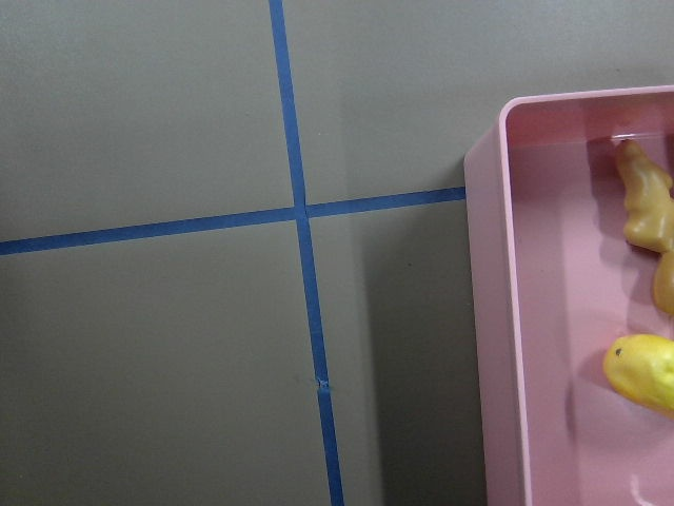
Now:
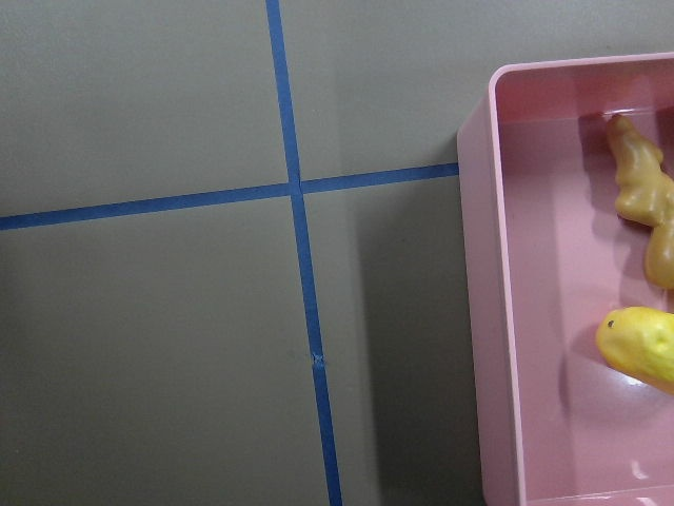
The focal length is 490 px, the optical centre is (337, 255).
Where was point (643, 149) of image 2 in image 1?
[653, 175]
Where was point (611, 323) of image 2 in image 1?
[619, 351]
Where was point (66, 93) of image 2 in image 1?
[70, 116]
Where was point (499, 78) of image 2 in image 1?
[509, 111]
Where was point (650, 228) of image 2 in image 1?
[658, 254]
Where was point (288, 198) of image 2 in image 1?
[293, 222]
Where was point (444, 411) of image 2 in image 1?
[450, 437]
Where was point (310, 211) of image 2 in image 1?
[315, 235]
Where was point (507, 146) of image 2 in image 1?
[514, 170]
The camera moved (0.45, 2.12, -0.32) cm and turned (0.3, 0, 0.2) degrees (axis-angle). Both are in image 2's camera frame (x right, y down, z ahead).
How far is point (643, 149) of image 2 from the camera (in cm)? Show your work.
Match in image 1: (653, 175)
Lens distortion: small
Without the rotation = (653, 175) rotated by (-0.3, 0, -0.2) degrees = (652, 177)
Parallax in y = 177 - 149 = 28 px
Pixels from centre = 177 - 255 = -78 px
Depth = (focal length * move down - pixels from centre * move ahead) / parallax = (490 * 2.12 - (-78) * (-0.32)) / 28 = (1038.8 - 24.96) / 28 = 1013.84 / 28 = 36.2 cm
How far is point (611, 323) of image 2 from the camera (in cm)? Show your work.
Match in image 1: (619, 351)
Lens distortion: small
Without the rotation = (619, 351) rotated by (-0.3, 0, -0.2) degrees = (620, 353)
Parallax in y = 353 - 323 = 30 px
Pixels from centre = 353 - 255 = 98 px
Depth = (focal length * move down - pixels from centre * move ahead) / parallax = (490 * 2.12 - 98 * (-0.32)) / 30 = (1038.8 - (-31.36)) / 30 = 1070.16 / 30 = 35.7 cm
